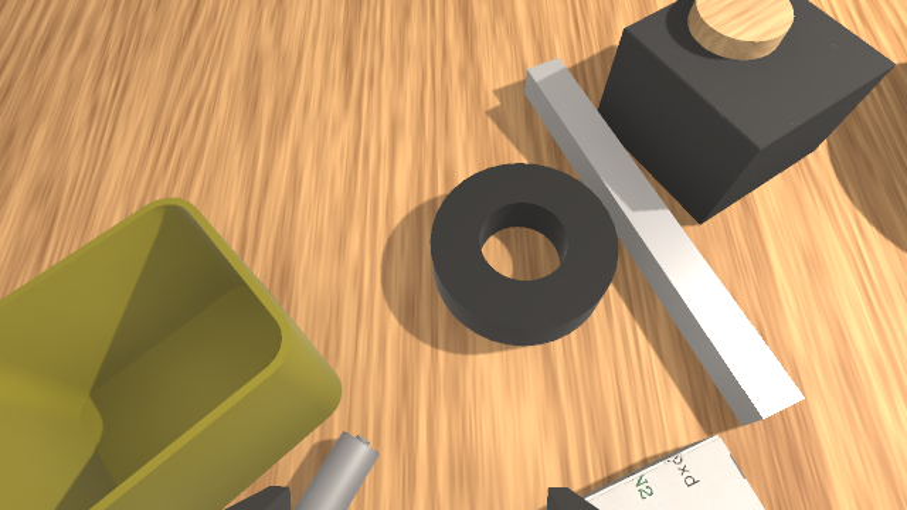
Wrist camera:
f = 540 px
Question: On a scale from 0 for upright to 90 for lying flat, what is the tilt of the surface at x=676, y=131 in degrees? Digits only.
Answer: 0

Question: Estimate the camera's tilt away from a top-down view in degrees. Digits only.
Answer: 26

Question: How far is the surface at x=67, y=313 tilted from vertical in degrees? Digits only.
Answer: 0

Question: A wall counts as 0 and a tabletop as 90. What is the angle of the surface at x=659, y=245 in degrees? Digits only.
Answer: 90

